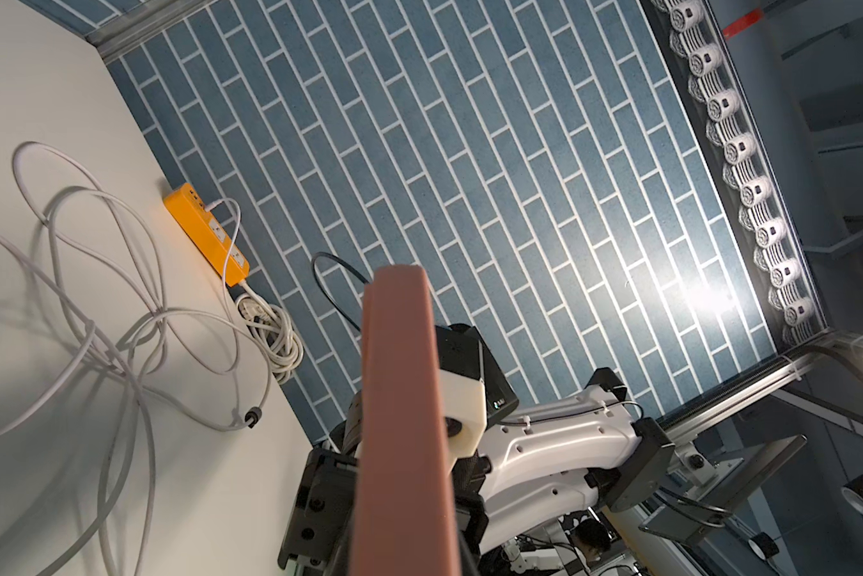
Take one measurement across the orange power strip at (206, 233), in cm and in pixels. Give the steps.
Real size ~ 15.8 cm
Endpoints: (174, 191), (242, 279)
Size in the image = sqrt((242 - 174)**2 + (279 - 191)**2) = 111 px
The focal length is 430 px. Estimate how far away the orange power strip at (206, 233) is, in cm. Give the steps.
Distance = focal length * real size / size in the image = 430 * 15.8 / 111 = 61.2 cm
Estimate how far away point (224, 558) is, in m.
0.391
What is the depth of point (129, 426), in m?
0.358
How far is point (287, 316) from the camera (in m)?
0.736
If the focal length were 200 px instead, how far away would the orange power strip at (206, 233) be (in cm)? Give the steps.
Distance = focal length * real size / size in the image = 200 * 15.8 / 111 = 28.5 cm
